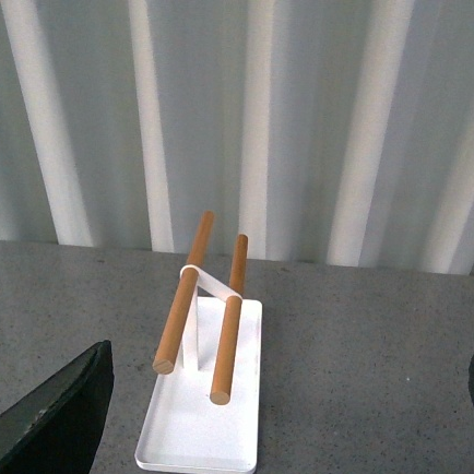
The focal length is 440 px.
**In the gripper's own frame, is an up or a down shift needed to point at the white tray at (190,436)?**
Down.

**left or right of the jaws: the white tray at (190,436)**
Left.

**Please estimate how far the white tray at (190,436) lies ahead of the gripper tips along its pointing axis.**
19.2 cm.

